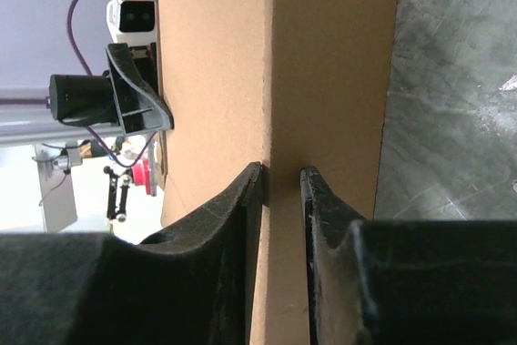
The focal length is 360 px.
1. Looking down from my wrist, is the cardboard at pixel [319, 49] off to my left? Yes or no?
No
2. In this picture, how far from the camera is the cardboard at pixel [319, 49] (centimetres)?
Approximately 13.7 cm
